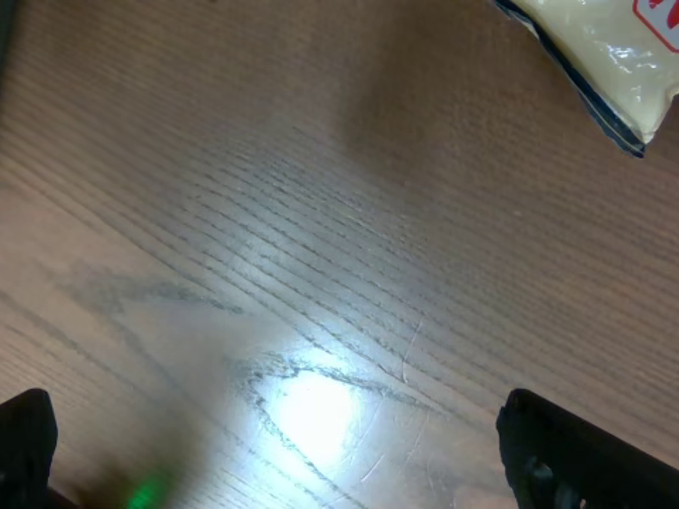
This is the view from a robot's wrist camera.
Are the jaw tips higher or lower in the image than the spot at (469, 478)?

In the image, the jaw tips appear higher than the spot at (469, 478).

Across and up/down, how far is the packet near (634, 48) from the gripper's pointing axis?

You'd move 10.5 centimeters to the right and 6.8 centimeters up.

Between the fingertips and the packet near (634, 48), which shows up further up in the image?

In the image, the packet near (634, 48) appears further up.

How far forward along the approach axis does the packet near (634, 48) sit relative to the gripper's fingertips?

Around 7.4 centimeters to go.

